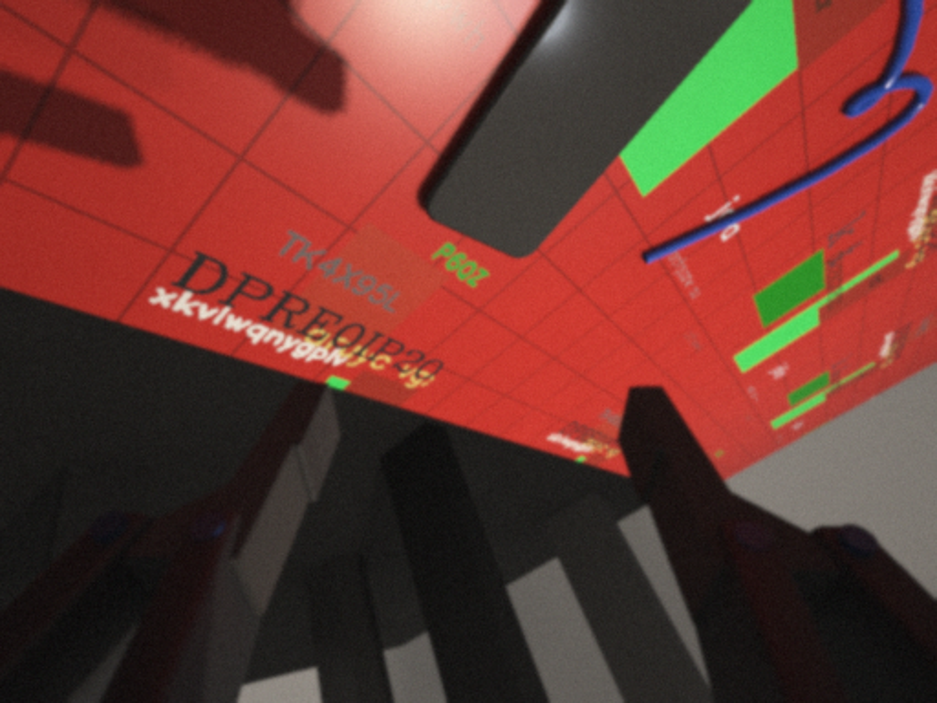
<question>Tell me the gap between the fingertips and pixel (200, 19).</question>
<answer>134 mm</answer>
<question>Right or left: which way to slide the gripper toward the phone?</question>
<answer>Right</answer>
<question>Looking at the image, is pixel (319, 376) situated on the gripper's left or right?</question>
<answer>Left</answer>
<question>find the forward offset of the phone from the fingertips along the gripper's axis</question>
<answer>123 mm</answer>
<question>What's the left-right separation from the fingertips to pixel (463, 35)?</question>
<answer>Left 6 mm</answer>
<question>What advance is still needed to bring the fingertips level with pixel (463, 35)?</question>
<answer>107 mm</answer>
